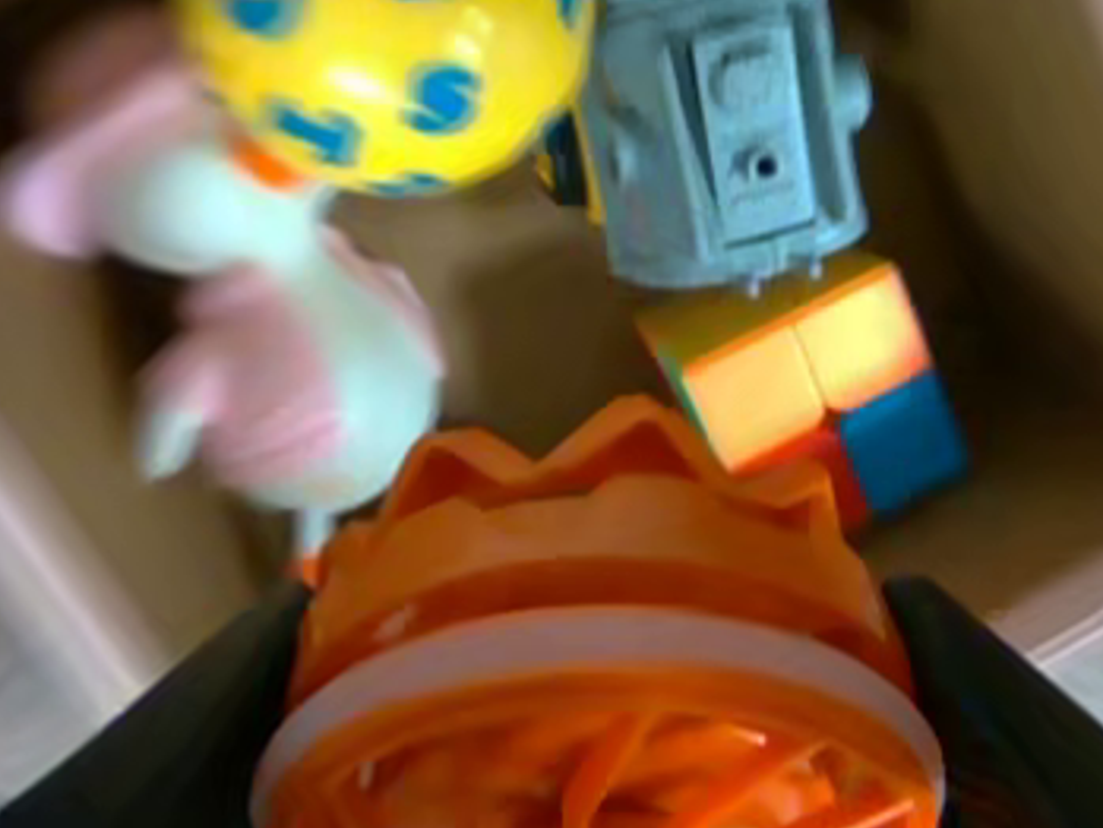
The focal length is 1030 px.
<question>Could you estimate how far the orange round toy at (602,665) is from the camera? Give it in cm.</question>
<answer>Measured from the camera, the orange round toy at (602,665) is 6.9 cm away.</answer>
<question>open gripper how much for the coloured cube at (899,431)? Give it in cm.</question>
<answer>The true width of the coloured cube at (899,431) is 2.4 cm.</answer>
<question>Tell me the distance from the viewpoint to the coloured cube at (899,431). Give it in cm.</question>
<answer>The range from the camera to the coloured cube at (899,431) is 21.9 cm.</answer>
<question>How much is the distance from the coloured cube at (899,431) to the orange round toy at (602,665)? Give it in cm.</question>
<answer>Measured point to point, the coloured cube at (899,431) and the orange round toy at (602,665) are 16.2 cm apart.</answer>
